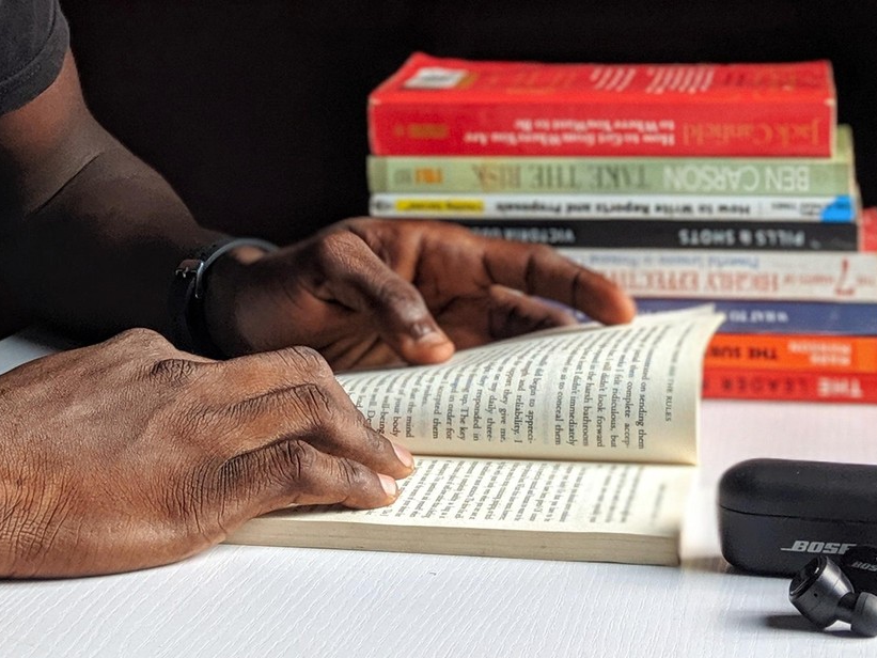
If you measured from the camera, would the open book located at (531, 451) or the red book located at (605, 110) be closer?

The open book is nearer the lens.

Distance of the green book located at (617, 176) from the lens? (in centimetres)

I'd estimate 108.2cm.

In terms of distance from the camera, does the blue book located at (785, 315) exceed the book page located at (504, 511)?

yes

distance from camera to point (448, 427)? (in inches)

Close to 35.6in.

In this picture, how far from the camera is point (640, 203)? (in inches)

About 42.6in.

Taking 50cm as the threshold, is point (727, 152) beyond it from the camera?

yes

